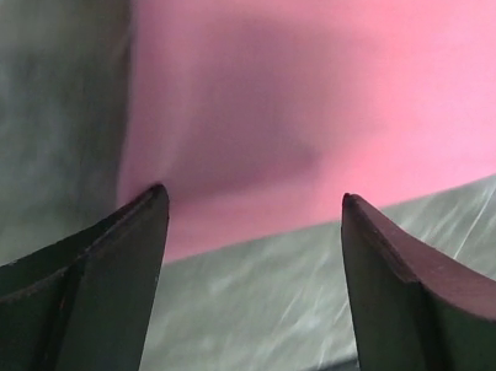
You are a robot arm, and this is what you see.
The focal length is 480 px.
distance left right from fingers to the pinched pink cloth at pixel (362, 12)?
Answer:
Right by 0.033 m.
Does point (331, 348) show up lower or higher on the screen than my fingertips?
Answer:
Lower.
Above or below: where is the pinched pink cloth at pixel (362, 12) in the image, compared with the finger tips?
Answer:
Above.
